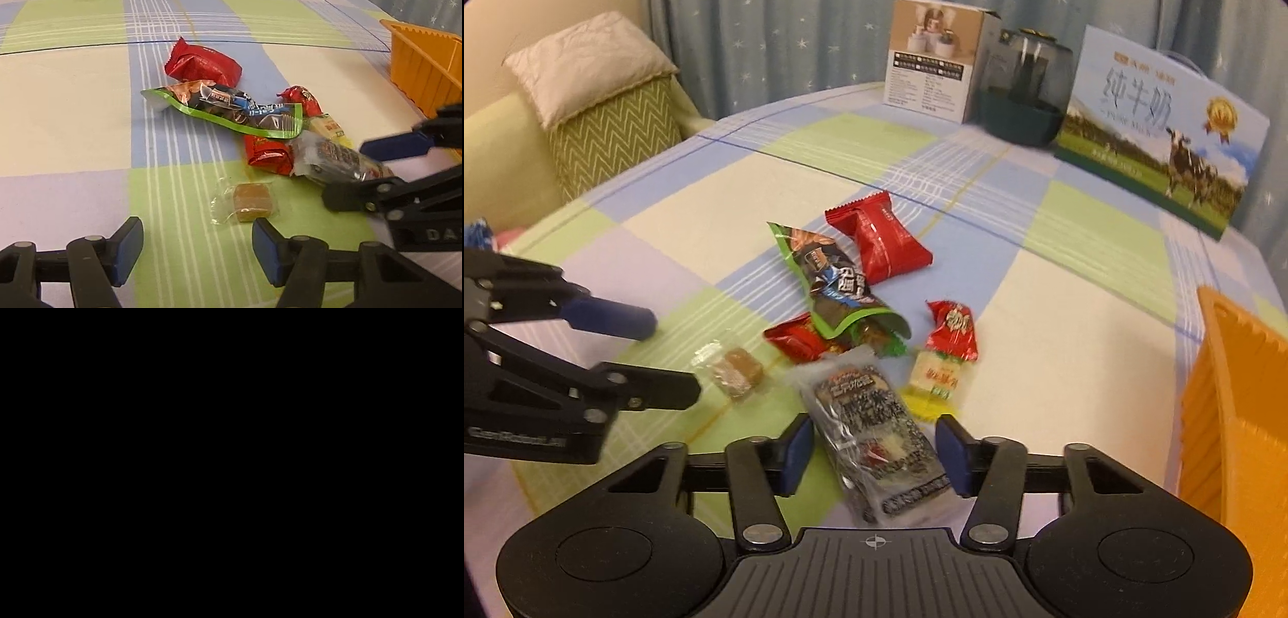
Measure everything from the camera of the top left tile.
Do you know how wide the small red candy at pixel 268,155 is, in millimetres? About 20 millimetres.
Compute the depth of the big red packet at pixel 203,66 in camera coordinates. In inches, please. It's about 10.0 inches away.
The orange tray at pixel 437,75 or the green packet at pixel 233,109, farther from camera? The farther one is the orange tray.
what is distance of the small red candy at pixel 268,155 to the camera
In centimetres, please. It's 20.0 centimetres away.
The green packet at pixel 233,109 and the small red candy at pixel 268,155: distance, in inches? Just about 1.6 inches.
